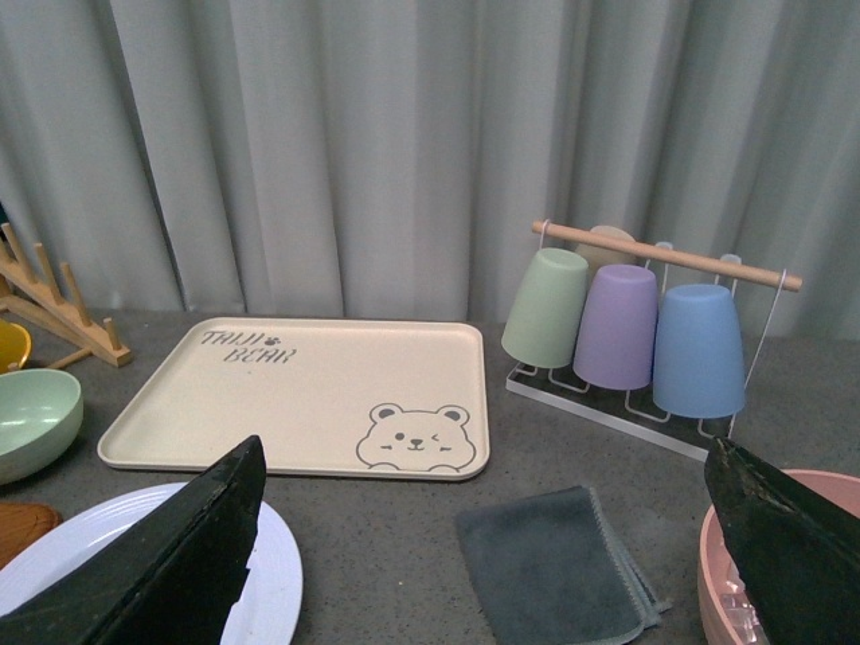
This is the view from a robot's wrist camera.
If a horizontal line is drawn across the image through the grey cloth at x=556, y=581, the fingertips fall above it.
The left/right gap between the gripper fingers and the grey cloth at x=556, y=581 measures 84 millimeters to the right.
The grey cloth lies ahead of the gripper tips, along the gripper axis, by 169 millimeters.
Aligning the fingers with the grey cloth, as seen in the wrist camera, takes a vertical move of 284 millimeters down.
